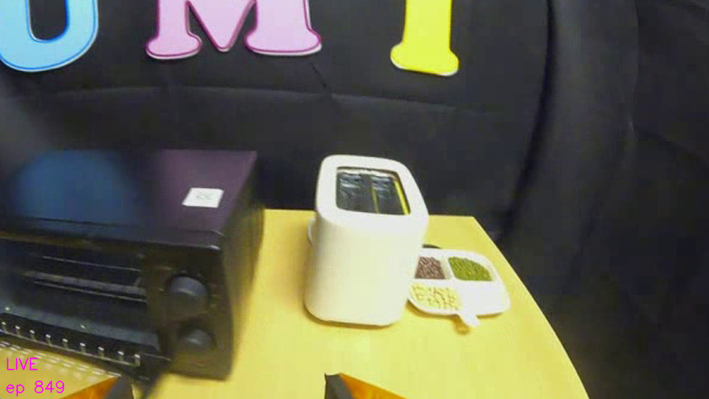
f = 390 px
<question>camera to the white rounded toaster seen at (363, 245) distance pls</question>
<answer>About 40.2 centimeters from the camera.</answer>
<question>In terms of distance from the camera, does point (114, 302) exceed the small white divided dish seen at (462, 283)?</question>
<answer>no</answer>
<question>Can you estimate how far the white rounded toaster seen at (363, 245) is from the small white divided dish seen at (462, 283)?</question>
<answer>About 21.0 centimeters.</answer>
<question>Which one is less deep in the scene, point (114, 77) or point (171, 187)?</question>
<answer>Closer: point (171, 187)</answer>
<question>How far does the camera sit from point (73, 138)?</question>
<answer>It's 69.5 centimeters away.</answer>
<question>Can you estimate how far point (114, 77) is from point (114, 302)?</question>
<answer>My estimate is 57.0 centimeters.</answer>
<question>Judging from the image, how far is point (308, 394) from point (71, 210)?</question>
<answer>Roughly 30.1 centimeters in a straight line.</answer>
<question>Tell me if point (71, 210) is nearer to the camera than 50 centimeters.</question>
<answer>yes</answer>
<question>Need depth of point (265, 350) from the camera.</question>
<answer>About 38.3 centimeters from the camera.</answer>
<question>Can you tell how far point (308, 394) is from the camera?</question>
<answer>I'd say 33.4 centimeters.</answer>
